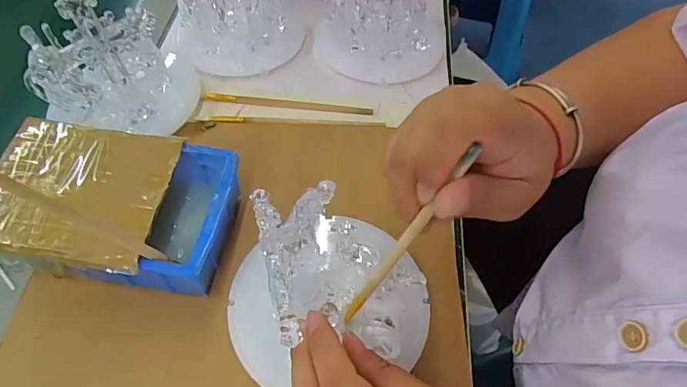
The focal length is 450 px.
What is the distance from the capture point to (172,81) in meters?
0.414

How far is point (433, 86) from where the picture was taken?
442mm

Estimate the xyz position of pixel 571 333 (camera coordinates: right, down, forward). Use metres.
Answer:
(0.122, 0.074, 0.242)

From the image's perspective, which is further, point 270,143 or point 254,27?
point 254,27

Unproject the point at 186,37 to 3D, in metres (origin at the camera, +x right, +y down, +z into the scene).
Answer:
(-0.149, -0.148, 0.432)

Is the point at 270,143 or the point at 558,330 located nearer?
the point at 558,330

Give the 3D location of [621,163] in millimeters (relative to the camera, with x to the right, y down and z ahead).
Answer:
(156, -17, 254)

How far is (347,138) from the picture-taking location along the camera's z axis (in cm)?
40.1

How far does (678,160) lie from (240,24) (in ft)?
1.204

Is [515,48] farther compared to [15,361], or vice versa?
[515,48]

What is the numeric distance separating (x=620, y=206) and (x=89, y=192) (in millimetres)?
309

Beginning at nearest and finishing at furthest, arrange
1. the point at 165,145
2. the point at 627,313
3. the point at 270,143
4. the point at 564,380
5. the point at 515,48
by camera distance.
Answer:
the point at 627,313 → the point at 564,380 → the point at 165,145 → the point at 270,143 → the point at 515,48

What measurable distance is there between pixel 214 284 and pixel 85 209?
9.4 centimetres

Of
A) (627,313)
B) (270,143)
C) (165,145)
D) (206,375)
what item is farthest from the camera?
(270,143)

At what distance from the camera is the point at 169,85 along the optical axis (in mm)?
410

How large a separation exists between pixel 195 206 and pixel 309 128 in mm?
127

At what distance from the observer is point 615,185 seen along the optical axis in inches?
9.77

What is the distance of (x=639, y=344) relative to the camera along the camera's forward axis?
201mm

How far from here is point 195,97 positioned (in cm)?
43.5

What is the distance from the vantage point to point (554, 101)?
0.274 m

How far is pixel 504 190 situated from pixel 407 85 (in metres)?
0.249

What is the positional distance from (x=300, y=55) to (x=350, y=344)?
1.029 feet

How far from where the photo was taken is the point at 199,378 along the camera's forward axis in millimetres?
277
